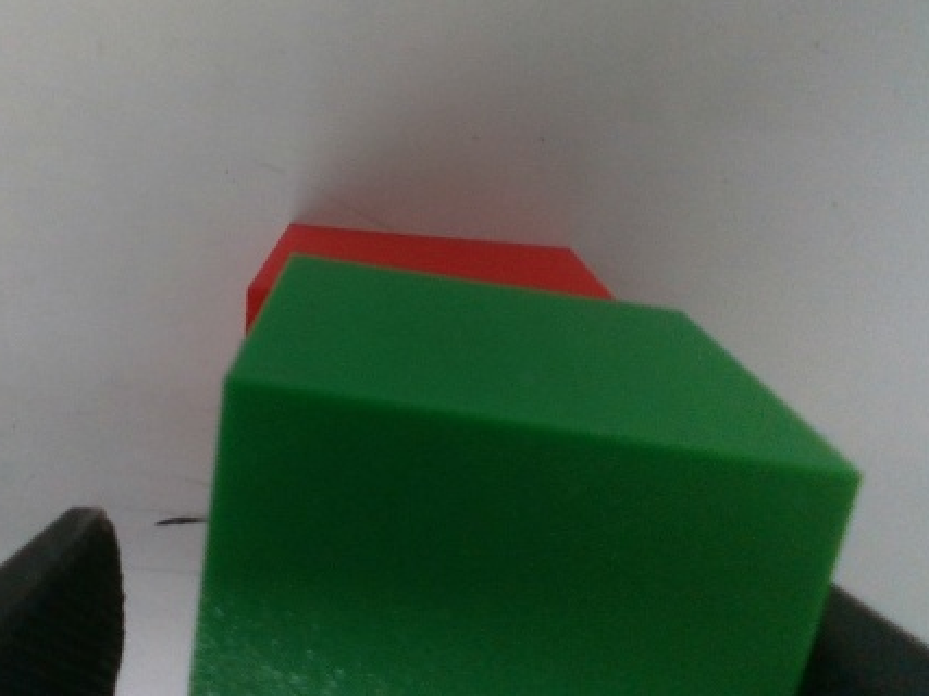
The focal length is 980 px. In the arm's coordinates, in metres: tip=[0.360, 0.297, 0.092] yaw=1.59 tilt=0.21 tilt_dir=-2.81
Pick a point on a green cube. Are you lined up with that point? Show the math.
Green cube: at (516, 507)
Going straight down, the gripper lands at: (395, 461)
Error right in the image ≈ 0.009 m
Error up in the image ≈ 0.025 m (as if seen from straight overhead; perspective puts the point's pixel below the landing spot)
Image right, in the arm's axes = (cos(yaw), sin(yaw)) = (cos(1.59), sin(1.59)) = (-0.019, 1.000)
Image up, in the arm's axes = (-sin(yaw), cos(yaw)) = (-1.000, -0.019)
Move = error right · image right + error up · image up = 0.009 · (-0.019, 1.000) + 0.025 · (-1.000, -0.019) = (-0.025, 0.009) m
Target = tip + move = (0.360, 0.297) + (-0.025, 0.009) = (0.335, 0.306) m
Length of the move = √((-0.025)² + 0.009²) = 0.027 m
Lined up (within 0.02 m)? 0.027 ≥ 0.02, so no
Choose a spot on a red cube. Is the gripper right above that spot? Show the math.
Red cube: at (473, 259)
Going straight down, the gripper lands at: (395, 461)
Error right in the image ≈ 0.012 m
Error up in the image ≈ 0.037 m
Image right, in the arm's axes = (cos(yaw), sin(yaw)) = (cos(1.59), sin(1.59)) = (-0.019, 1.000)
Image up, in the arm's axes = (-sin(yaw), cos(yaw)) = (-1.000, -0.019)
Move = error right · image right + error up · image up = 0.012 · (-0.019, 1.000) + 0.037 · (-1.000, -0.019) = (-0.037, 0.011) m
Target = tip + move = (0.360, 0.297) + (-0.037, 0.011) = (0.323, 0.308) m
Length of the move = √((-0.037)² + 0.011²) = 0.039 m
Lined up (within 0.02 m)? 0.039 ≥ 0.02, so no
